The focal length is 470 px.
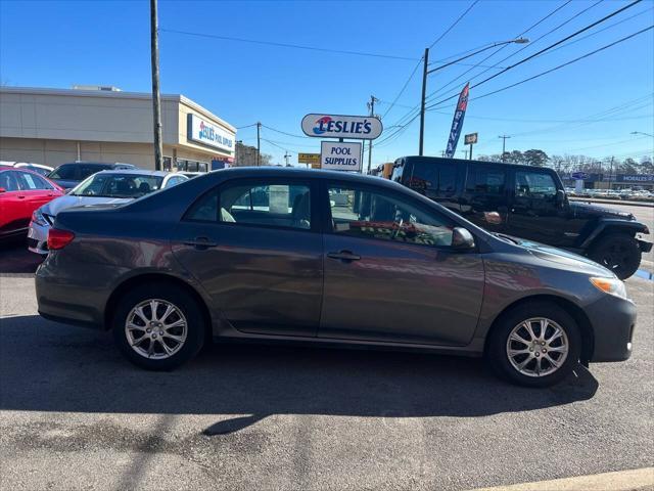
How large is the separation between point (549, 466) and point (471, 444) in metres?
0.45

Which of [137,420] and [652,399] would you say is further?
[652,399]

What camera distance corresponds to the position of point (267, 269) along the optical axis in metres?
3.68

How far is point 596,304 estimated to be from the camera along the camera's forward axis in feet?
12.1

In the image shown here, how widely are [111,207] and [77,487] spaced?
7.62 feet

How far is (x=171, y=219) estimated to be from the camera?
3.76 meters

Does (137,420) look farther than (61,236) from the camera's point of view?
No

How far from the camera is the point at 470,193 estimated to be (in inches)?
335

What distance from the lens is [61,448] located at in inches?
109

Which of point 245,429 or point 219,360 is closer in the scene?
point 245,429

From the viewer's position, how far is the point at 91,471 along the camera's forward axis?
8.46ft

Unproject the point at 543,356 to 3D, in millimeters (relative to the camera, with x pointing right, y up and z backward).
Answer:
(1735, -890, -3748)

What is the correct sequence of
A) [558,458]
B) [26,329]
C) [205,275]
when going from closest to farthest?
[558,458]
[205,275]
[26,329]

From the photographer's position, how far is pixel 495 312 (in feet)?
12.1

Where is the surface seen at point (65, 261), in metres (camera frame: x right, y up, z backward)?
(-2.13, -0.13, -3.80)

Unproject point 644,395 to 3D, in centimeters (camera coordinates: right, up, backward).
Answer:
(256, -121, -377)

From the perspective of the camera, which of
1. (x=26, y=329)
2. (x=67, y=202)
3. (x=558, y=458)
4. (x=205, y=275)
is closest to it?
(x=558, y=458)

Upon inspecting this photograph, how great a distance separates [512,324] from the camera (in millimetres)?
3711

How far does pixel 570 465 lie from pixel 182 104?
29.8m

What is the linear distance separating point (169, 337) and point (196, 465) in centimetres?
135

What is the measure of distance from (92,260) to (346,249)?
80.6 inches

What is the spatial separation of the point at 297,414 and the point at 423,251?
154 cm

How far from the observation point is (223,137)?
40.2 meters
